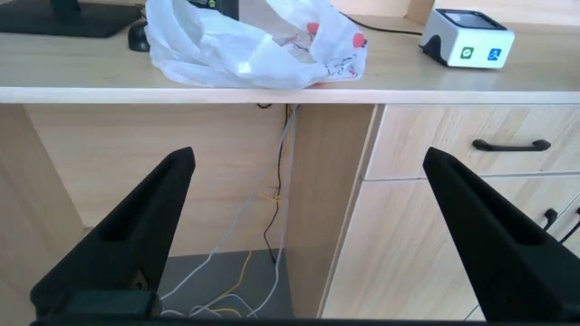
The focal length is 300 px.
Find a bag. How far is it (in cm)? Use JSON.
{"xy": [254, 45], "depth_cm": 25.4}
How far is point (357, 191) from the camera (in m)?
0.48
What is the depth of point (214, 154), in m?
0.94
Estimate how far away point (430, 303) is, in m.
0.79
